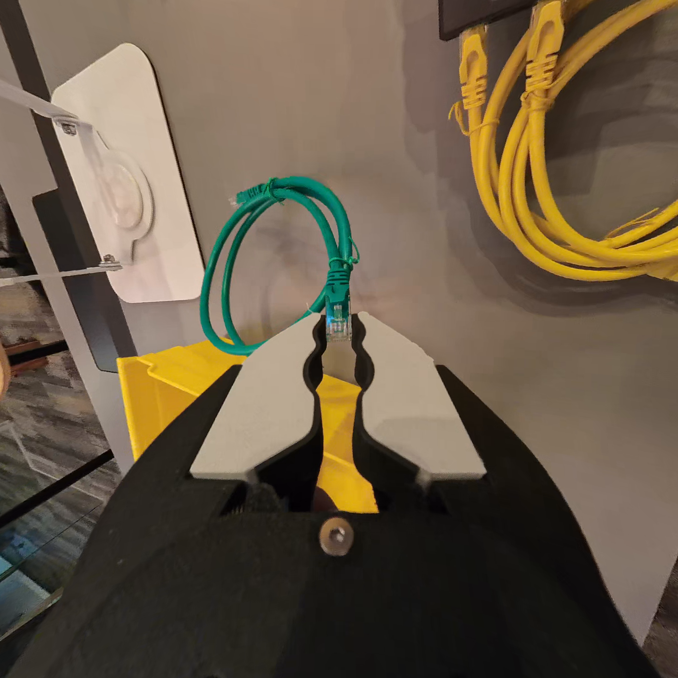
How far off is the switch near x=477, y=18 from whoever took this picture? Tell me briefly.
Somewhere near 120 millimetres.
Where along the depth axis is the white plate near x=124, y=172, counting from the camera? Tell me briefly.
It's roughly 287 millimetres from the lens.
Taking 80 millimetres as the threshold, is point x=373, y=320 beyond it from the camera?
Yes
How far are the white plate near x=124, y=172 and the switch near x=477, y=18 from each other? Tell me briefly.
I'd say 323 millimetres.
Estimate, in the real 3D scene, the distance from point x=373, y=320 to point x=288, y=40. Tell me briefly.
Approximately 226 millimetres.
What's the range from the camera to point x=192, y=170? Tell me briefly.
Approximately 268 millimetres.
